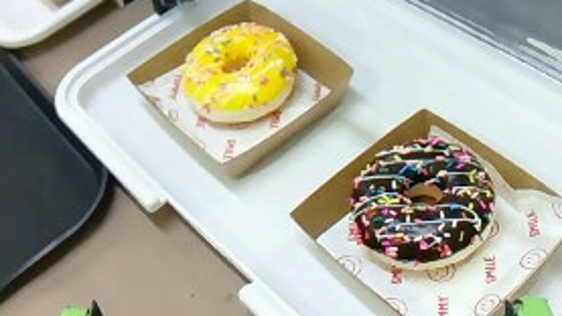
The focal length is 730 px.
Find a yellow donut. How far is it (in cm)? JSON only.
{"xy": [240, 73], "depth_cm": 56.4}
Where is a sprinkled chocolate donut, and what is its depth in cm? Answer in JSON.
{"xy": [425, 195], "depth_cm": 46.1}
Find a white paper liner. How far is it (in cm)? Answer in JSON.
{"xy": [447, 300], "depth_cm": 43.2}
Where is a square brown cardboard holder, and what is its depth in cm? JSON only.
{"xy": [321, 63], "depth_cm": 58.2}
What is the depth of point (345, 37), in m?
0.633
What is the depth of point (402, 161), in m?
0.481
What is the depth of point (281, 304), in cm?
43.3
